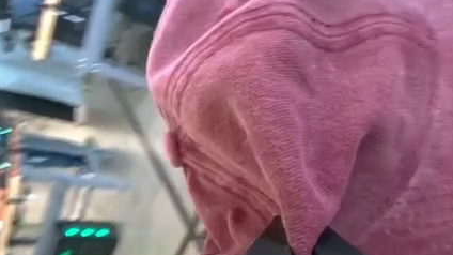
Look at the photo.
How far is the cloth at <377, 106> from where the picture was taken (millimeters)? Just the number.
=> 104
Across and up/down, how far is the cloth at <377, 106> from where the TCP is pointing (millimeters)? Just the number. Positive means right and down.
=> 26, -39
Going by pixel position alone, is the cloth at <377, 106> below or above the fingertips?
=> above
